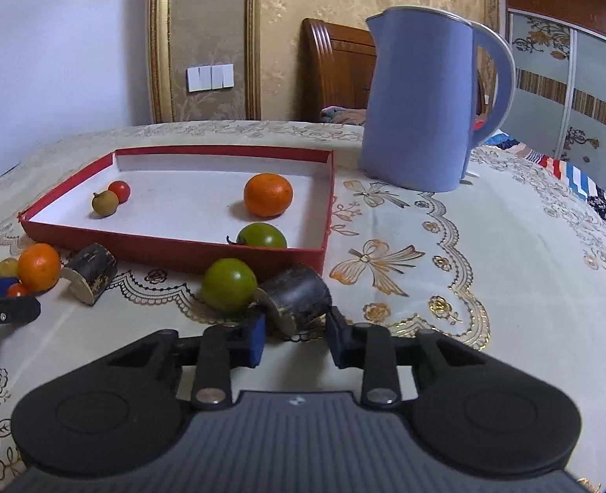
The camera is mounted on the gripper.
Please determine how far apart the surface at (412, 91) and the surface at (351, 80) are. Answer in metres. 1.037
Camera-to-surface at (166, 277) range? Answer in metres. 0.199
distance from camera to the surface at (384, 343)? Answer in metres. 0.085
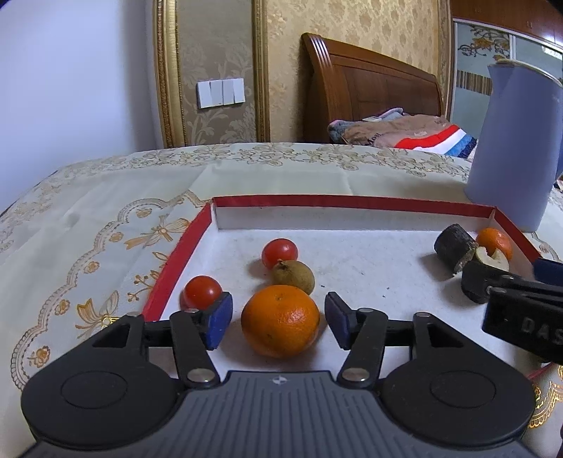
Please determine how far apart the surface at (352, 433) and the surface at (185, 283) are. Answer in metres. 0.161
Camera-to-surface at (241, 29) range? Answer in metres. 0.706
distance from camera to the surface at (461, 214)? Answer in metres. 0.237
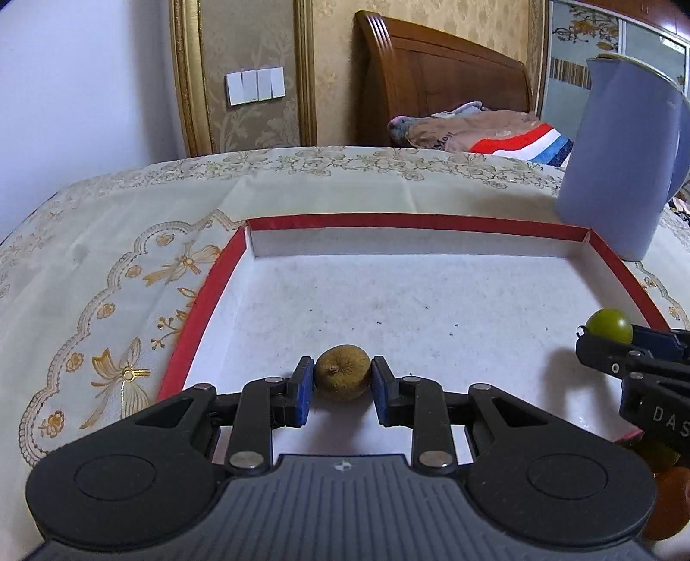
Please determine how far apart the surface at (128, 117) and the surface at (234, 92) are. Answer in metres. 0.289
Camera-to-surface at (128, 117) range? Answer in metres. 0.607
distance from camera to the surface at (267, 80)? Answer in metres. 0.739
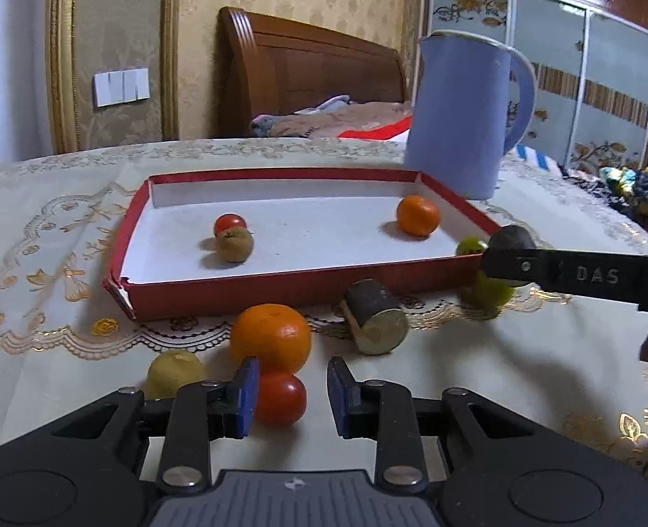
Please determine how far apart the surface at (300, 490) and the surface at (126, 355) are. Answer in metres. 0.177
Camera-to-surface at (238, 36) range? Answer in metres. 1.084
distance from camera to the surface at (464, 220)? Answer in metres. 0.378
